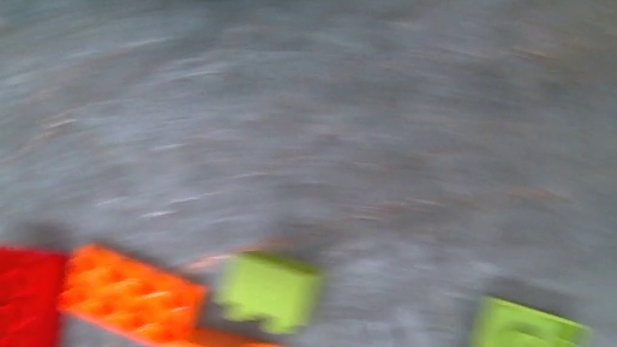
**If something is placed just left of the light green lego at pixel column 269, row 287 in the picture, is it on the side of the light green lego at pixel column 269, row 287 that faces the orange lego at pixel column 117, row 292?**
Yes

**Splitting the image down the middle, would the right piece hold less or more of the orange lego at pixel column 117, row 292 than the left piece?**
Less

